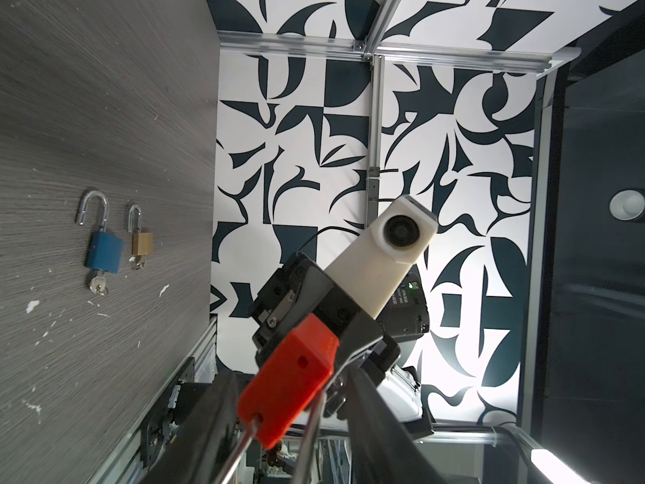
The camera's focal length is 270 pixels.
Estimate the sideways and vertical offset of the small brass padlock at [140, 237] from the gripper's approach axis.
Left: 188 millimetres, down: 76 millimetres
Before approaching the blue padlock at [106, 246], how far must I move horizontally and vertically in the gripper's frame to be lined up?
Left: 184 millimetres, down: 48 millimetres
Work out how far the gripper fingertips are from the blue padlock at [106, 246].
263 millimetres
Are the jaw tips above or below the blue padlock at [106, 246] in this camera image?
Below
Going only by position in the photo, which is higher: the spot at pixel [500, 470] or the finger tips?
The finger tips
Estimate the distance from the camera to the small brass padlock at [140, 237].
350 millimetres
